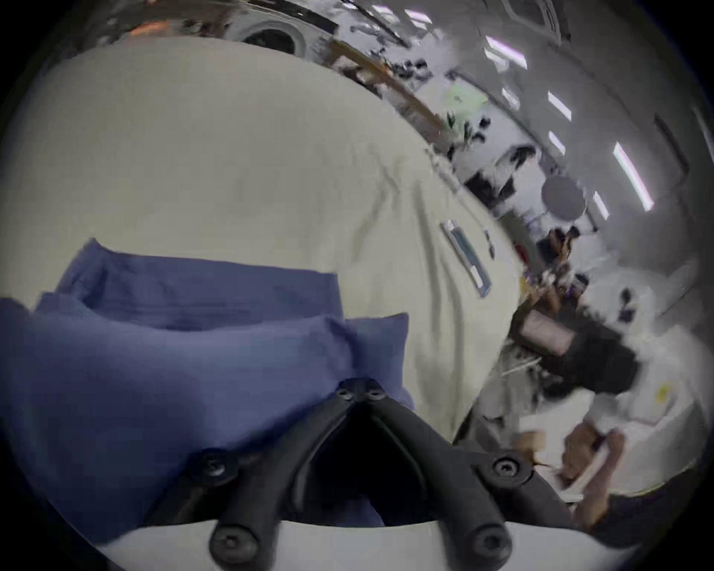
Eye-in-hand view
<question>What depth would a depth sensor at the camera report for the point at <459, 209>?</question>
<answer>Roughly 483 millimetres from the viewpoint.</answer>
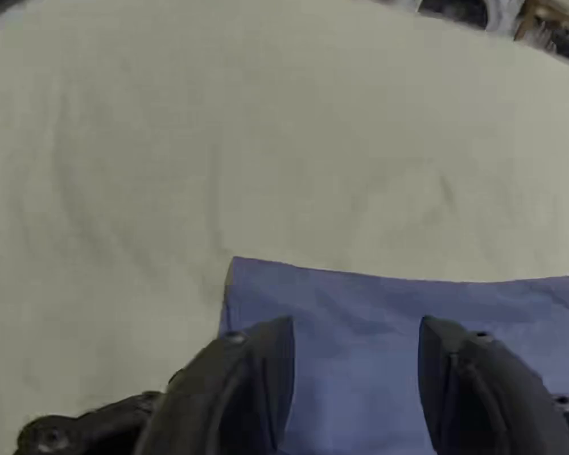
<question>What depth would a depth sensor at the camera report for the point at <566, 54>?</question>
<answer>Roughly 2554 millimetres from the viewpoint.</answer>
